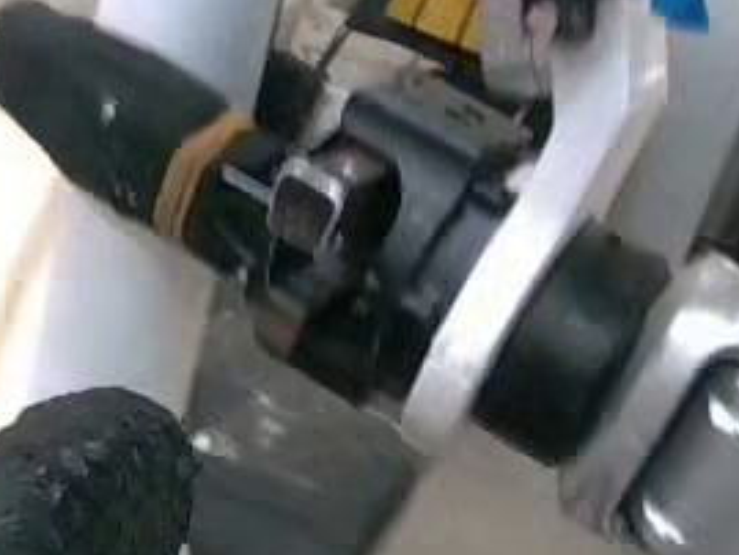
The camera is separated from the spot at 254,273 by 21.0 cm.
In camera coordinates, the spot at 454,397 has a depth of 20.2 cm.
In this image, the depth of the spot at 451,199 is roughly 20.4 cm.
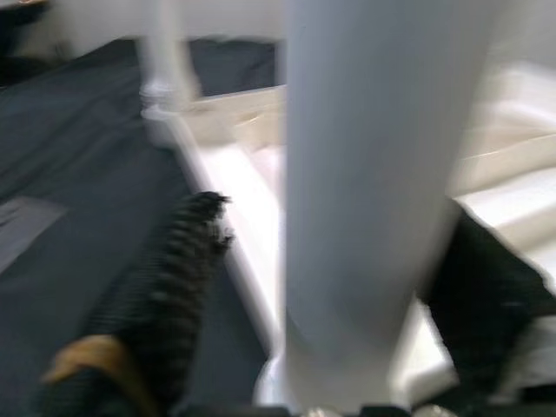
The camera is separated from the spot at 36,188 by 34.2 cm.
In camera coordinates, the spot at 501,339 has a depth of 6.2 cm.
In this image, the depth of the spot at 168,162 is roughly 38.7 cm.
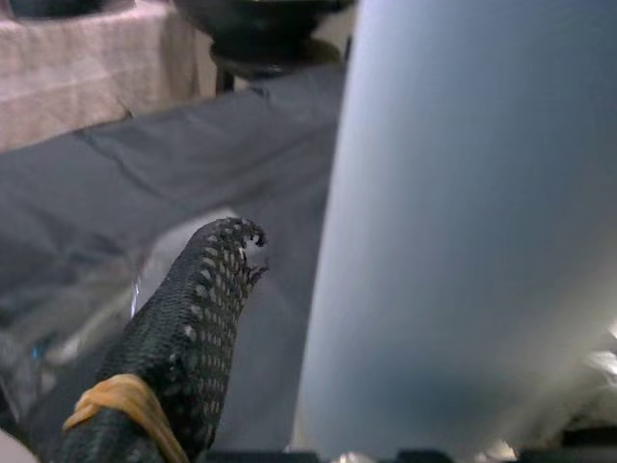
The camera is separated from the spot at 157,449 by 6.3 cm.
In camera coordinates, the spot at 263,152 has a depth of 44.5 cm.
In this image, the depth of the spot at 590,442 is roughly 7.5 cm.
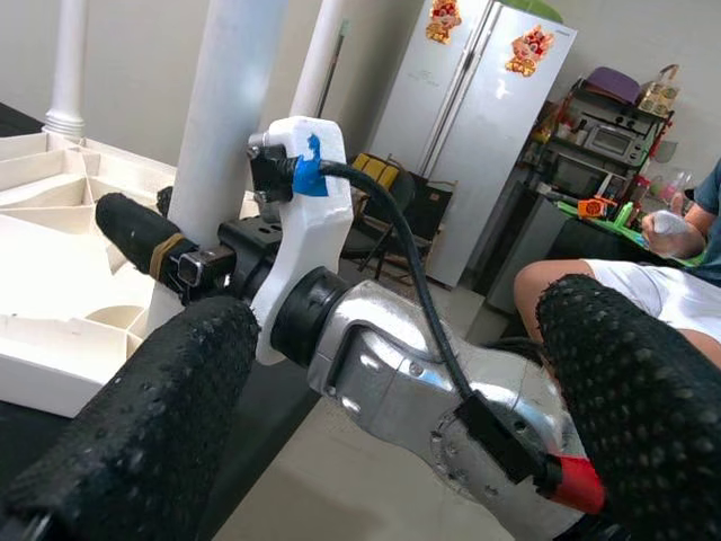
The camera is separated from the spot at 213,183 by 23.7 cm.
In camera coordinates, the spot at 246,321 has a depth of 9.5 cm.
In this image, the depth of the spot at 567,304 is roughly 9.6 cm.
